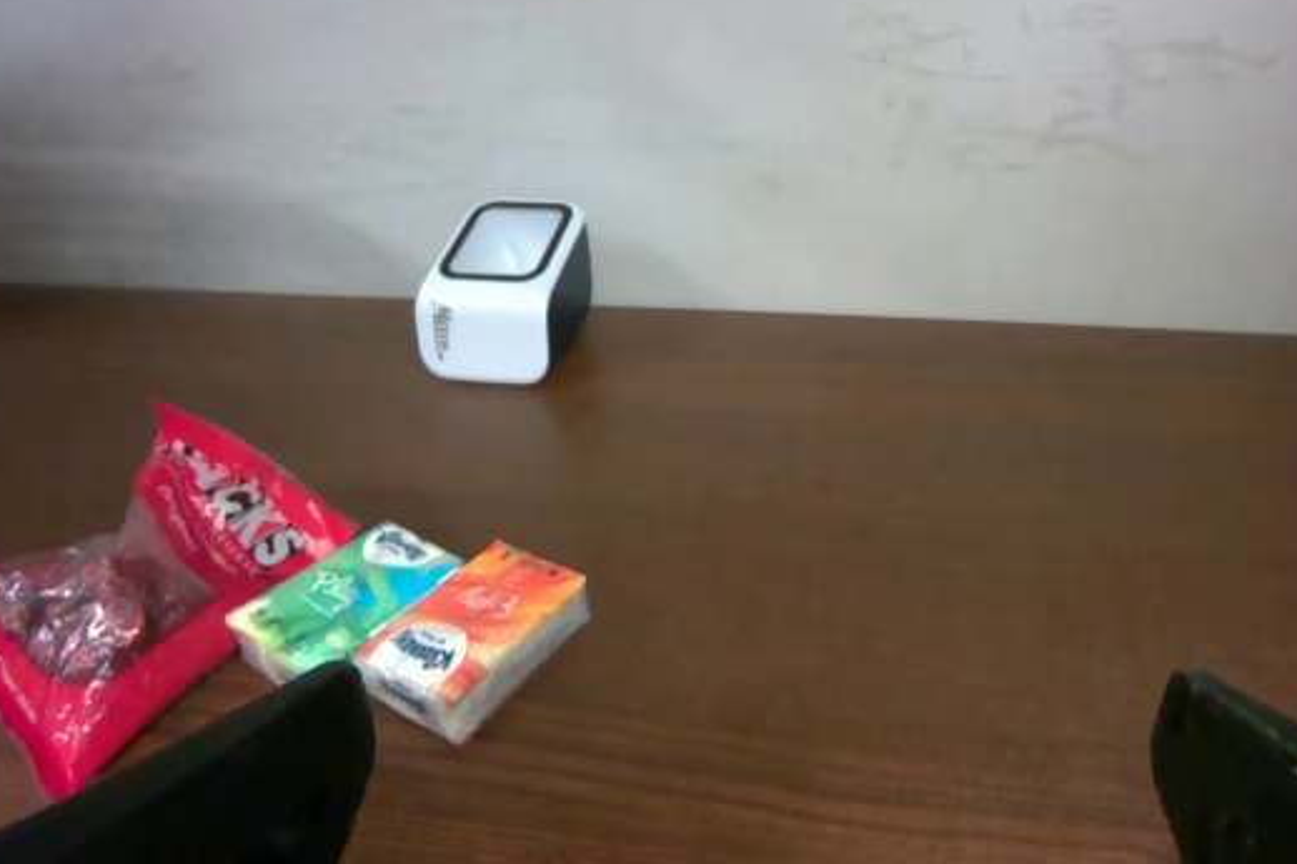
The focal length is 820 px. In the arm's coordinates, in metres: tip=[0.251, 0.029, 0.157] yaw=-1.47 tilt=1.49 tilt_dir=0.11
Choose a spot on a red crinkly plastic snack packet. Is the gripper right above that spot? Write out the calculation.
Red crinkly plastic snack packet: pixel (96, 629)
Where the gripper would land: below the image
Error right in the image ≈ -0.239 m
Error up in the image ≈ 0.143 m
Image right, in the arm's axes = (cos(yaw), sin(yaw)) = (cos(-1.47), sin(-1.47)) = (0.101, -0.995)
Image up, in the arm's axes = (-sin(yaw), cos(yaw)) = (0.995, 0.101)
Move = error right × image right + error up × image up = -0.239 × (0.101, -0.995) + 0.143 × (0.995, 0.101) = (0.118, 0.252) m
New position = tip + move = (0.251, 0.029) + (0.118, 0.252) = (0.369, 0.281) m
Length of the move = √(0.118² + 0.252²) = 0.278 m
Lined up (within 0.02 m)? 0.278 ≥ 0.02, so no
